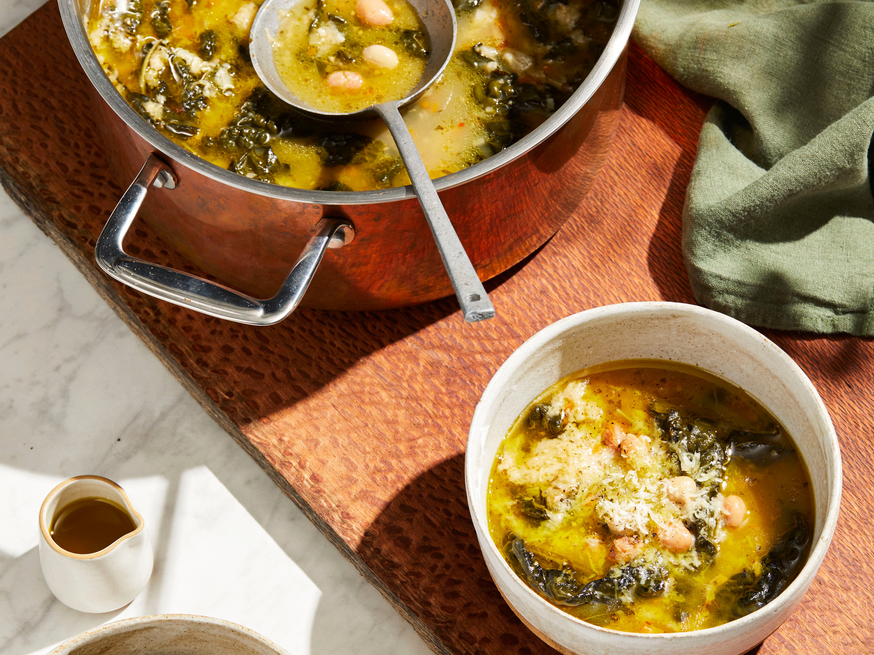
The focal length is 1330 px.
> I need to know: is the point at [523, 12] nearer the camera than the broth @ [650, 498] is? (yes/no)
No.
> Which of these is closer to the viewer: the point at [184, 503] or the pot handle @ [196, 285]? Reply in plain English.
Comparing how far the point at [184, 503] and the pot handle @ [196, 285] are from the camera, the nearer is the pot handle @ [196, 285].
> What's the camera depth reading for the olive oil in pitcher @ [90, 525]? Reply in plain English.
The distance between the lens and the olive oil in pitcher @ [90, 525] is 0.646 meters.
